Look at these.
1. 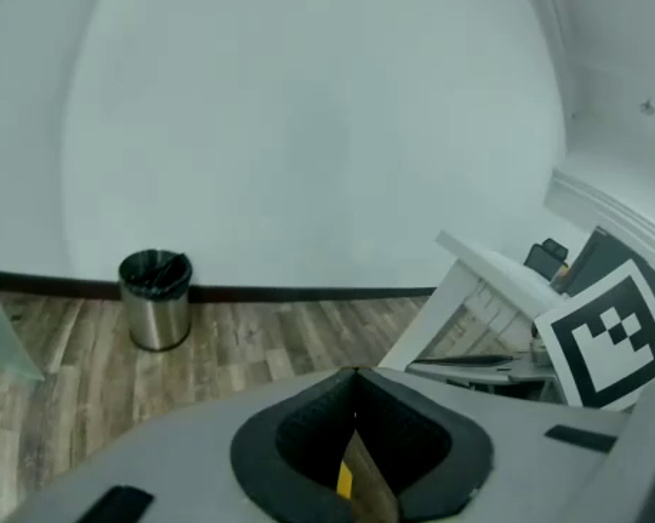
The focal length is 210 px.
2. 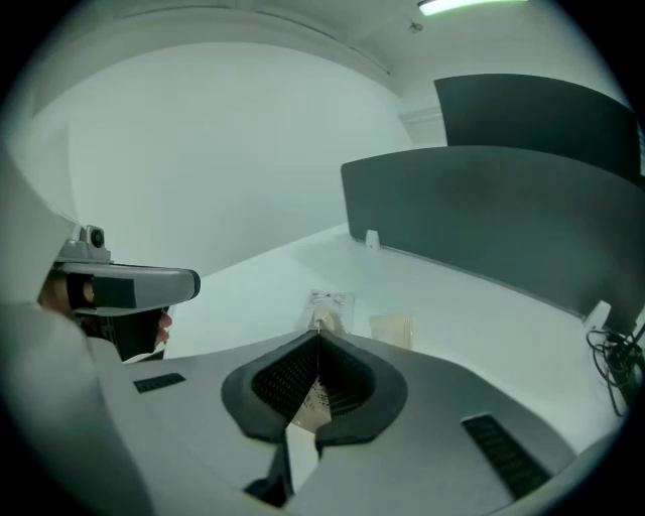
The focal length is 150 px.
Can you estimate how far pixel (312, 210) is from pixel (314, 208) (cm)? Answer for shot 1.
roughly 1.4 cm
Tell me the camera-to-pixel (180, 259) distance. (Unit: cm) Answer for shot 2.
roughly 84.5 cm
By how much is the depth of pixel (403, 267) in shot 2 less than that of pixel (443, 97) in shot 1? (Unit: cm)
48.4 cm
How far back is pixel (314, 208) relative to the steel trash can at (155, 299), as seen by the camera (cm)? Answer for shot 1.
roughly 35.7 cm
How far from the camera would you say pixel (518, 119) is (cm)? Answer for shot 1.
roughly 107.5 cm
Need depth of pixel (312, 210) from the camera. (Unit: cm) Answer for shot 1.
roughly 92.9 cm
